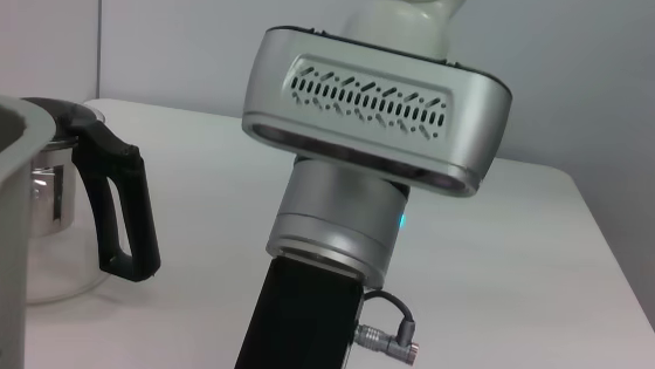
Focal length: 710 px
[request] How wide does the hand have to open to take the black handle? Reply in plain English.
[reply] A grasp on the black handle requires a jaw opening of about 4.1 cm.
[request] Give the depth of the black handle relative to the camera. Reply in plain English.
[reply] The z-distance from the camera to the black handle is 45.2 cm.
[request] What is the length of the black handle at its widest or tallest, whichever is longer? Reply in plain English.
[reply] The longest side of the black handle is approximately 10.9 cm.
